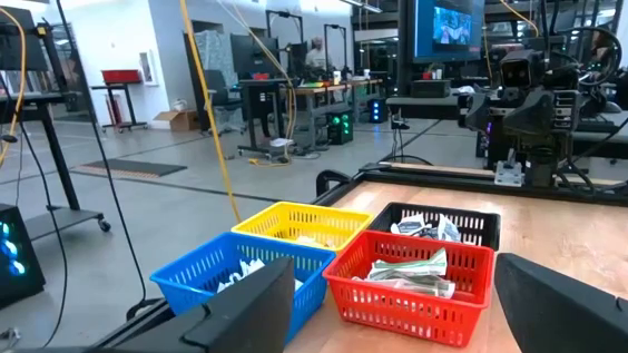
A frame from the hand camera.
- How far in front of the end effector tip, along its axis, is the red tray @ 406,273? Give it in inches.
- I'd say 8.7 in.
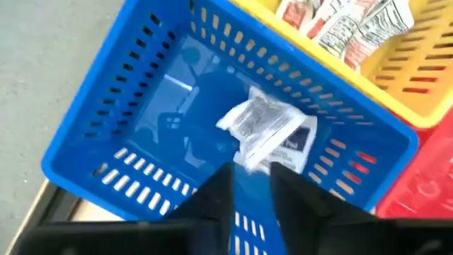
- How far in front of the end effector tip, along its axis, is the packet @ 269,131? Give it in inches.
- I'd say 1.6 in.
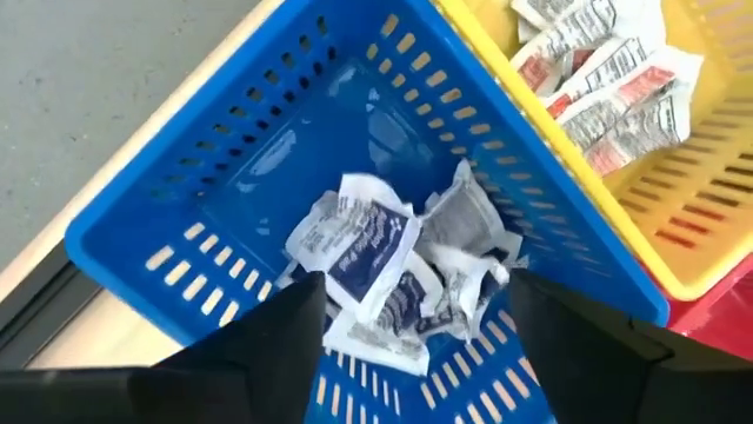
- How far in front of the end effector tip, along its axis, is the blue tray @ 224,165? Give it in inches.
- I'd say 1.5 in.
